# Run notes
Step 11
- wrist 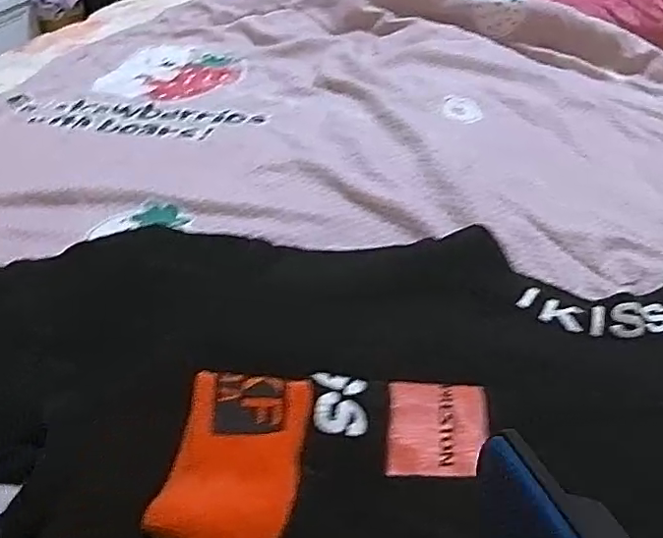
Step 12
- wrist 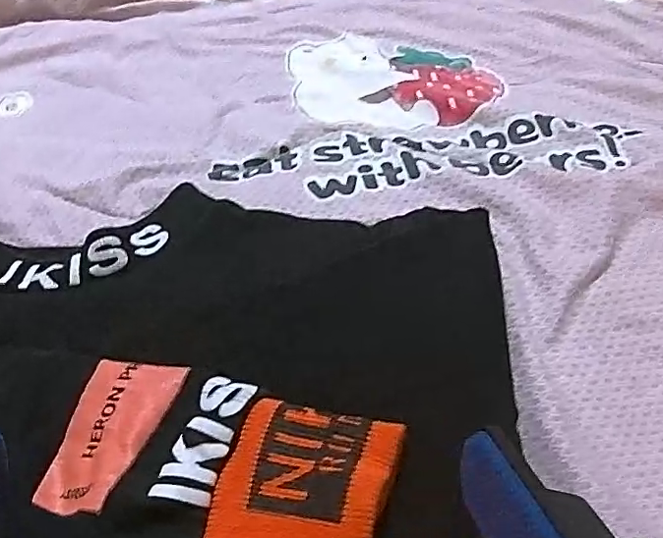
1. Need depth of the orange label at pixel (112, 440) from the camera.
Roughly 7.7 inches.
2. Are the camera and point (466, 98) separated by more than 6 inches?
yes
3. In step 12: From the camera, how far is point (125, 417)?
The camera is 8.0 inches from point (125, 417).
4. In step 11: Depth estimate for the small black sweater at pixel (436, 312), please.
It's roughly 11.4 inches from the lens.
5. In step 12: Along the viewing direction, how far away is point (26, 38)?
20.1 inches.
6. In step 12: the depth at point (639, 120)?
Maybe 13.1 inches.
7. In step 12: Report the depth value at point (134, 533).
That's 6.4 inches.
